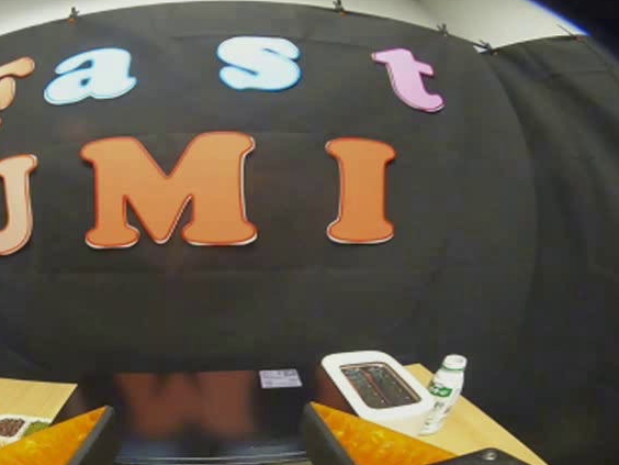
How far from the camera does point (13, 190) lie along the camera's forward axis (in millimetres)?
595

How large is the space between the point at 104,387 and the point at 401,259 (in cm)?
69.1

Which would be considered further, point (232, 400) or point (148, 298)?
point (148, 298)

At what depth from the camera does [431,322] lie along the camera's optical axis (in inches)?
34.75

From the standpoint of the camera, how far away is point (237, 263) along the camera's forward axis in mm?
743

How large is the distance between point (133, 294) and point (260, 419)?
0.487 metres

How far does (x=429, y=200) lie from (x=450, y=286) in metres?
0.252

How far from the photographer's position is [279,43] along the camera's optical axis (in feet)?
2.310

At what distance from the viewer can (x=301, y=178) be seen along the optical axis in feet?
2.477

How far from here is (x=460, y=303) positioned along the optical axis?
88.7cm

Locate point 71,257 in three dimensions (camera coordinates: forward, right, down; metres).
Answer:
(0.653, -0.509, 0.048)

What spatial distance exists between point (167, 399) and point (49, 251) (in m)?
0.519

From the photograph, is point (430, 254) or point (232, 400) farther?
point (430, 254)

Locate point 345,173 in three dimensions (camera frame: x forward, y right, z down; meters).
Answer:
(0.777, 0.083, -0.149)

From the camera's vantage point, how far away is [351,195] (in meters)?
0.788

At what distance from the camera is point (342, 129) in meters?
0.761
